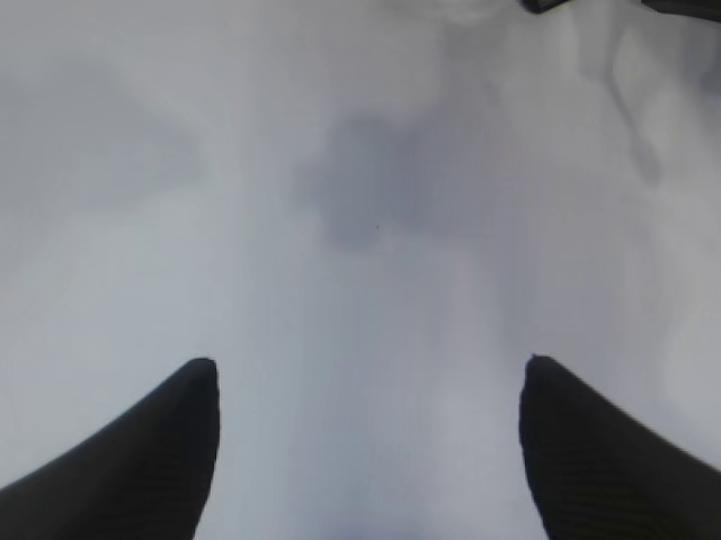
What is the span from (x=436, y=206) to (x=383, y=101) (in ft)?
0.19

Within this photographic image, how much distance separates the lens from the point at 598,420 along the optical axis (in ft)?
0.30

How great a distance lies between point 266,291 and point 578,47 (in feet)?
0.68

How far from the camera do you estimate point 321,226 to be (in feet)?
0.88

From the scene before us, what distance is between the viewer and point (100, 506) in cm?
6.8

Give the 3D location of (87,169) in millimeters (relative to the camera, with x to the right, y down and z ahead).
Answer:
(-118, -36, 242)

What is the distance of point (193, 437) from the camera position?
0.10 m

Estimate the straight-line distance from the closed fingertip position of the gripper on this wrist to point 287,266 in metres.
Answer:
0.15

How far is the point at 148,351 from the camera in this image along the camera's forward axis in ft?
0.82

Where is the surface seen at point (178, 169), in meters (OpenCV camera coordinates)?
(-0.082, -0.037, 0.251)

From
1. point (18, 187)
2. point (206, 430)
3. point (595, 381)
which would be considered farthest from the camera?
point (595, 381)

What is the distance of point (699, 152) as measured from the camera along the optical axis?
12.59 inches

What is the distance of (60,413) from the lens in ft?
0.80

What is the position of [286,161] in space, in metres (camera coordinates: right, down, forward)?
(-0.035, -0.043, 0.263)

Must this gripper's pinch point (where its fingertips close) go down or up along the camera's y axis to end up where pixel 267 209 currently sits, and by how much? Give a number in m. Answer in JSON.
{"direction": "up", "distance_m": 0.052}

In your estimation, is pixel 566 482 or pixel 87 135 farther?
pixel 87 135

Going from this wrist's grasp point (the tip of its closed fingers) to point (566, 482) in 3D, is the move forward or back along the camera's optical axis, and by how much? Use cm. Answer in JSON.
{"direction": "back", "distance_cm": 2.1}

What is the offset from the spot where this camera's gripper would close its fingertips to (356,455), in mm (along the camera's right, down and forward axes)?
(-4, 70, 156)

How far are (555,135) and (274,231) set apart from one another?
0.518 feet

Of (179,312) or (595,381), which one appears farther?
(595,381)

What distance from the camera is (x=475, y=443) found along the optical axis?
29.2 centimetres

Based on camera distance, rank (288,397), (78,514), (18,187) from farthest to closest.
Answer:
(288,397), (18,187), (78,514)

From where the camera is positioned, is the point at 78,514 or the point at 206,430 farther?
the point at 206,430

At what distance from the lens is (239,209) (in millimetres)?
258

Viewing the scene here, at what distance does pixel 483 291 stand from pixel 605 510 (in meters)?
0.21

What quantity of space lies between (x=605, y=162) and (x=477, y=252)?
0.09 m

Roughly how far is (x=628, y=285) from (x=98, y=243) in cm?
27.3
